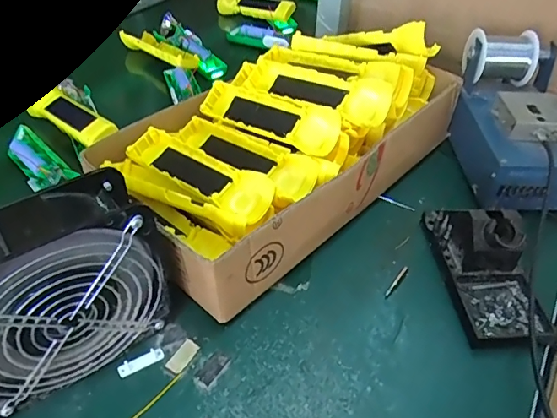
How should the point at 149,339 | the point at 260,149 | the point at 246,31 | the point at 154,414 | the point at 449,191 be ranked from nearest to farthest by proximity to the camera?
the point at 154,414, the point at 149,339, the point at 260,149, the point at 449,191, the point at 246,31

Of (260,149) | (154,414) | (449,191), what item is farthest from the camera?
(449,191)

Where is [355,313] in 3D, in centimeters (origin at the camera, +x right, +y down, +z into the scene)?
(7.2, 9.8, 44.6)

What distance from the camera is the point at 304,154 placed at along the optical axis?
1.573 feet

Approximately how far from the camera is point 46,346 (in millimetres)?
334

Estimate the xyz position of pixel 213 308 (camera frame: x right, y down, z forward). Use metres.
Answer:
(-0.056, 0.086, 0.415)

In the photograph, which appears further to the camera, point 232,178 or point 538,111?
point 538,111

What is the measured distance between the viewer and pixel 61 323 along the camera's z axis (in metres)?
0.332

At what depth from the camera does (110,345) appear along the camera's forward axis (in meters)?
0.381

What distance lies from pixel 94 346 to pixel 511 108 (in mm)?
502

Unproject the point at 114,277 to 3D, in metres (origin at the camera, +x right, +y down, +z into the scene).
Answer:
(-0.117, 0.049, 0.342)

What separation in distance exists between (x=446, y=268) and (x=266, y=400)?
8.63 inches

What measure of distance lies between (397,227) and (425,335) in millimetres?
144

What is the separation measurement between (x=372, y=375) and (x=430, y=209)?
0.219 metres

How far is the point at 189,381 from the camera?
0.389 metres

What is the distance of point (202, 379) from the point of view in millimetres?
389

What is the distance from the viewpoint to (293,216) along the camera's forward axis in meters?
0.431

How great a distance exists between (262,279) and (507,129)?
338mm

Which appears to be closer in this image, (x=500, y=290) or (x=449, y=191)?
(x=500, y=290)

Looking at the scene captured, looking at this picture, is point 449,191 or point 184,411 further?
point 449,191

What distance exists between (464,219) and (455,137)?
0.201 meters

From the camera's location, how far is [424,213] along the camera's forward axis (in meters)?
0.530

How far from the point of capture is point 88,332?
0.354 m
